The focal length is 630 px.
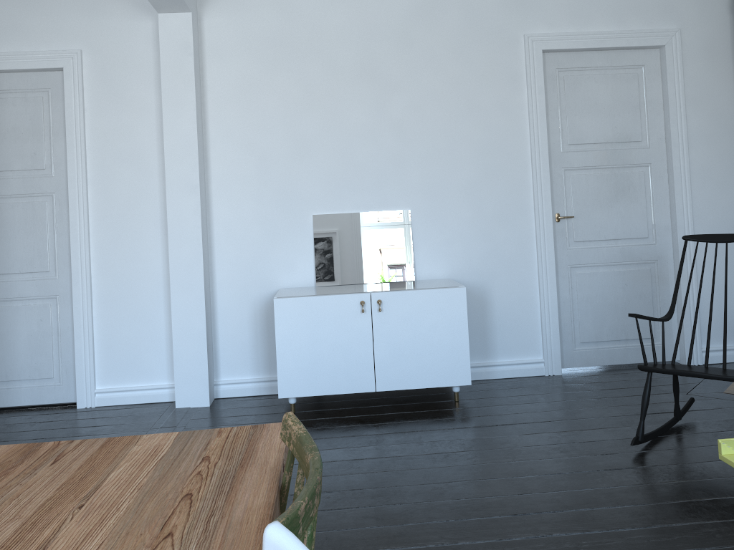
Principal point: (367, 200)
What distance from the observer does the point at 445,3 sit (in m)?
4.58

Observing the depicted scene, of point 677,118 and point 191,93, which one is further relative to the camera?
point 677,118

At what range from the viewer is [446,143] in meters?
4.55

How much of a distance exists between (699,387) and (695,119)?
1.92 m

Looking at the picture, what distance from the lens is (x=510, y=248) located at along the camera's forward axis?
455cm

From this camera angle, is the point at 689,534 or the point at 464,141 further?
the point at 464,141

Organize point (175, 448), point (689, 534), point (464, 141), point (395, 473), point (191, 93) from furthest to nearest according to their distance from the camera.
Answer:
point (464, 141)
point (191, 93)
point (395, 473)
point (689, 534)
point (175, 448)

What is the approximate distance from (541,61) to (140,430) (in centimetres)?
364

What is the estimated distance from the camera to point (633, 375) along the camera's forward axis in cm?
440

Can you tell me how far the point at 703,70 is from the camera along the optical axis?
15.4 ft

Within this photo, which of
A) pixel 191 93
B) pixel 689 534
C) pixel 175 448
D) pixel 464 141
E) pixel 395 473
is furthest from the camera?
pixel 464 141

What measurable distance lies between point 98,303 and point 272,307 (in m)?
1.20

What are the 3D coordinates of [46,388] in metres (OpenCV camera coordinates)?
(-2.23, 1.31, 4.38)

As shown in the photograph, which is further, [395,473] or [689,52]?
[689,52]

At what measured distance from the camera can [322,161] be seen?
177 inches

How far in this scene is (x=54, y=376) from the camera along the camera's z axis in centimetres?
439

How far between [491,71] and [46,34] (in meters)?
3.15

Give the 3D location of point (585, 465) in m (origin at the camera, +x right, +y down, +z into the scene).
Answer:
(1.01, 1.23, 2.92)

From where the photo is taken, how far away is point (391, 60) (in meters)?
4.54

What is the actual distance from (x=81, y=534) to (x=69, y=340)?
12.3ft

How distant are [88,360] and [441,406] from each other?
241 centimetres

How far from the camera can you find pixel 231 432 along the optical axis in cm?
148

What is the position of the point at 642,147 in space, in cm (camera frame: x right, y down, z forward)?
(205, -39, 469)
